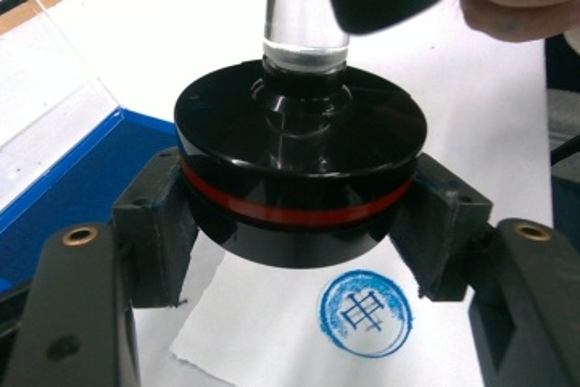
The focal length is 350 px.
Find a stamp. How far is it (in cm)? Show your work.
Position in the image: (366, 318)
Endpoints: (322, 294), (407, 332)
Size in the image = √((407 − 322)² + (332 − 294)²) = 93 px
Real size ≈ 4.0 cm
Distance = focal length × real size / size in the image = 350 × 4.0 / 93 = 15.1 cm
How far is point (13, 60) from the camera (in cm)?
32.8
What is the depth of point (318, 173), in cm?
6.2
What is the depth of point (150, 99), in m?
0.27
